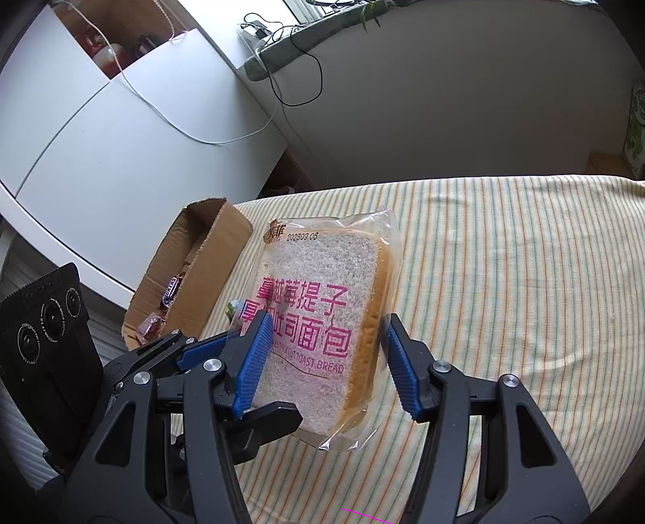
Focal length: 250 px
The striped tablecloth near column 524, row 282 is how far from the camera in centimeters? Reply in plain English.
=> From the viewpoint of this photo, the striped tablecloth near column 524, row 282 is 14.7 cm away.
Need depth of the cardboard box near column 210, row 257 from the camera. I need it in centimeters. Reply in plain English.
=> Measured from the camera, the cardboard box near column 210, row 257 is 29.1 cm away.
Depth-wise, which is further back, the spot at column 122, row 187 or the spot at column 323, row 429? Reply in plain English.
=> Depth comparison of the spot at column 122, row 187 and the spot at column 323, row 429: the farther is the spot at column 122, row 187.
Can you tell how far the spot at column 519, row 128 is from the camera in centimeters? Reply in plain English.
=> Along the camera's viewing axis, the spot at column 519, row 128 is 41.3 cm out.
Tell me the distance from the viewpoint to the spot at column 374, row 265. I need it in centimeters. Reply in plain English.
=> The estimated depth of the spot at column 374, row 265 from the camera is 9.7 cm.
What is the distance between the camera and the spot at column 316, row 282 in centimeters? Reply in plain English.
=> The estimated depth of the spot at column 316, row 282 from the camera is 10.8 cm.
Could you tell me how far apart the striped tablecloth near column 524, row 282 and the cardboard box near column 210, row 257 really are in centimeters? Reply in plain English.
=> The distance from the striped tablecloth near column 524, row 282 to the cardboard box near column 210, row 257 is 33.4 cm.
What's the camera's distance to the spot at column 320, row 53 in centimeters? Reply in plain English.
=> The depth of the spot at column 320, row 53 is 45.1 cm.
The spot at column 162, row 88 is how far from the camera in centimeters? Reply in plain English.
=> The spot at column 162, row 88 lies at roughly 38.8 cm from the camera.
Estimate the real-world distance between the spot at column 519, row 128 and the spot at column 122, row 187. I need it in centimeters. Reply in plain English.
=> The vector from the spot at column 519, row 128 to the spot at column 122, row 187 has a length of 90.7 cm.
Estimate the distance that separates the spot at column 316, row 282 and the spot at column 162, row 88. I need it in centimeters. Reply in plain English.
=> The distance separating the spot at column 316, row 282 and the spot at column 162, row 88 is roughly 61.3 cm.
